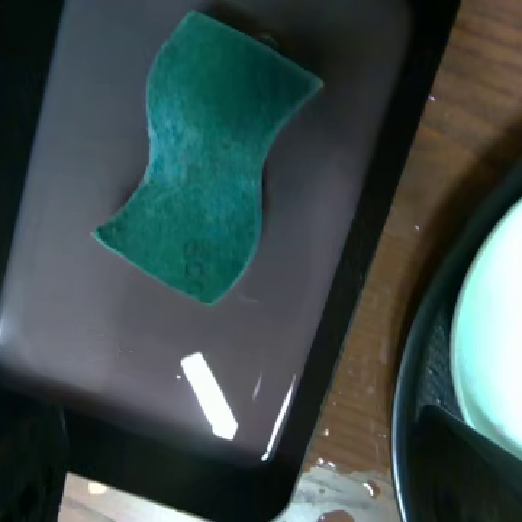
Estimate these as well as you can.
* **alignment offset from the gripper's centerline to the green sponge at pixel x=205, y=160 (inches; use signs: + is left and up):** (0.6, 0.8)
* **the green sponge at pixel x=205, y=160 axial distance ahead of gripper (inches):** 5.4
